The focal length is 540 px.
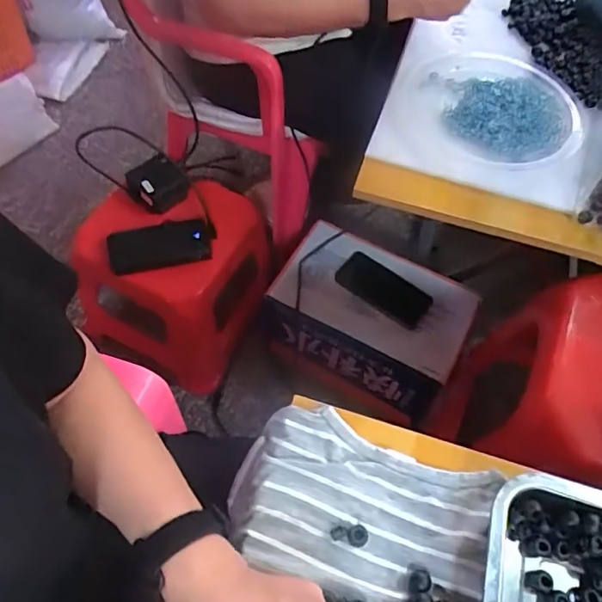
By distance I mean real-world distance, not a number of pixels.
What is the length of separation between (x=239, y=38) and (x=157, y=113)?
779mm

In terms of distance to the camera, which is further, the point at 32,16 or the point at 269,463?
the point at 32,16

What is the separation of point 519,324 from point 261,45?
1.808 ft

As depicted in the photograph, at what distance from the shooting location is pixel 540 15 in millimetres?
802

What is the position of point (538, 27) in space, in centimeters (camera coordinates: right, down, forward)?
(35.2, -40.5, 79.6)

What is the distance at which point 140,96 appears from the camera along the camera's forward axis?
142.7 cm

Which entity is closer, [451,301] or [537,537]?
[537,537]

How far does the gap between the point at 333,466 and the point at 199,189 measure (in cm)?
59.7

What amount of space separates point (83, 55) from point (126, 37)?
153 millimetres

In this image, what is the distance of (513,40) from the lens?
0.794m

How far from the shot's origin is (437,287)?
36.91 inches

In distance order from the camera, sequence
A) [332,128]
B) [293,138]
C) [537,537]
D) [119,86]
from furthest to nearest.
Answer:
[119,86] → [332,128] → [293,138] → [537,537]

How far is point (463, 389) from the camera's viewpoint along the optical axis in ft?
4.178

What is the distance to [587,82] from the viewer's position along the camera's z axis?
75.2 centimetres

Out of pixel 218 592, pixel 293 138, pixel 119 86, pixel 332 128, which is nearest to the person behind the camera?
pixel 218 592

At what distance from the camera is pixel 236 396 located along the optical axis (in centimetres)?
103.7

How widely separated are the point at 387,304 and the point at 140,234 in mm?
423

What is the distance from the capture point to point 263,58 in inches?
30.50

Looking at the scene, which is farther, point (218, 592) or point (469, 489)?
point (469, 489)

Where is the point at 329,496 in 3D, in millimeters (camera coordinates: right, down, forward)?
(23, 155, 425)

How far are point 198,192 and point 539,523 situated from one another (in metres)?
0.696

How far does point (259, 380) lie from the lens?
1.026m

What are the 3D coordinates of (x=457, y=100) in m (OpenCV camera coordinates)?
(0.207, -0.264, 0.708)
